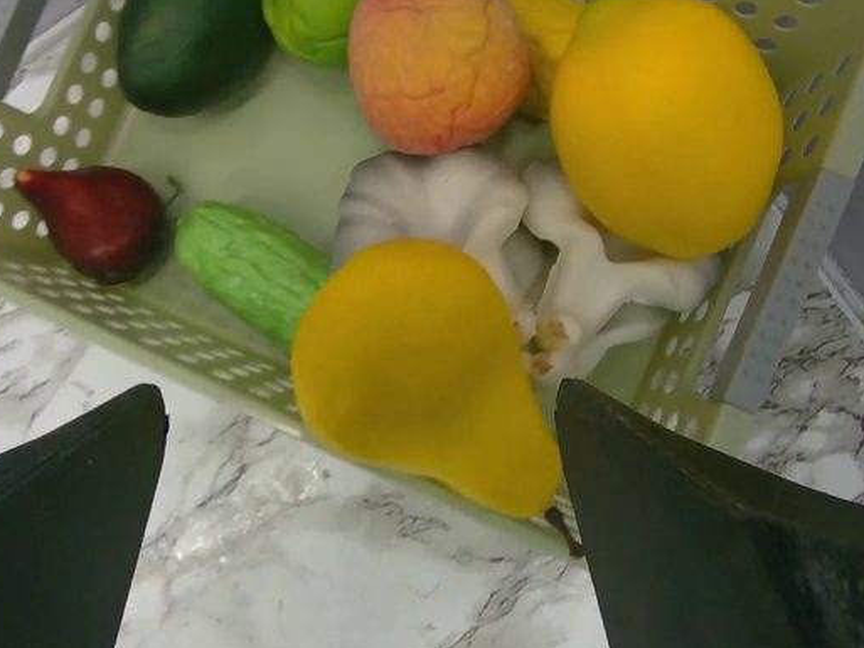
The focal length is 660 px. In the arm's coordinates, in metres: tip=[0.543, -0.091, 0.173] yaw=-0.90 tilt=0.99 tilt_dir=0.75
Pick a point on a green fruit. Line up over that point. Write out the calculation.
Green fruit: at (196, 41)
Going straight down, the gripper lands at: (374, 395)
Error right in the image ~ -0.083 m
Error up in the image ~ 0.144 m
Image right, in the arm's axes = (cos(yaw), sin(yaw)) = (cos(-0.90), sin(-0.90)) = (0.622, -0.783)
Image up, in the arm's axes = (-sin(yaw), cos(yaw)) = (0.783, 0.622)
Move = error right * image right + error up * image up = -0.083 * (0.622, -0.783) + 0.144 * (0.783, 0.622) = (0.061, 0.155) m
Goal = tip + move = (0.543, -0.091) + (0.061, 0.155) = (0.604, 0.064) m
Length of the move = sqrt(0.061**2 + 0.155**2) = 0.167 m
Lined up before the move (within 0.02 m)? 0.167 >= 0.02, so no
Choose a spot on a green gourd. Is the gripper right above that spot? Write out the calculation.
Green gourd: at (251, 263)
Going straight down, the gripper lands at: (374, 395)
Error right in the image ~ -0.062 m
Error up in the image ~ 0.053 m
Image right, in the arm's axes = (cos(yaw), sin(yaw)) = (cos(-0.90), sin(-0.90)) = (0.622, -0.783)
Image up, in the arm's axes = (-sin(yaw), cos(yaw)) = (0.783, 0.622)
Move = error right * image right + error up * image up = -0.062 * (0.622, -0.783) + 0.053 * (0.783, 0.622) = (0.003, 0.082) m
Goal = tip + move = (0.543, -0.091) + (0.003, 0.082) = (0.546, -0.009) m
Length of the move = sqrt(0.003**2 + 0.082**2) = 0.082 m
Lined up (within 0.02 m)? 0.082 >= 0.02, so no
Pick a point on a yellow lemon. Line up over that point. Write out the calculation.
Yellow lemon: at (667, 111)
Going straight down, the gripper lands at: (374, 395)
Error right in the image ~ 0.083 m
Error up in the image ~ 0.079 m
Image right, in the arm's axes = (cos(yaw), sin(yaw)) = (cos(-0.90), sin(-0.90)) = (0.622, -0.783)
Image up, in the arm's axes = (-sin(yaw), cos(yaw)) = (0.783, 0.622)
Move = error right * image right + error up * image up = 0.083 * (0.622, -0.783) + 0.079 * (0.783, 0.622) = (0.113, -0.016) m
Goal = tip + move = (0.543, -0.091) + (0.113, -0.016) = (0.656, -0.107) m
Length of the move = sqrt(0.113**2 + (-0.016)**2) = 0.114 m
Lined up before the move (within 0.02 m)? 0.114 >= 0.02, so no
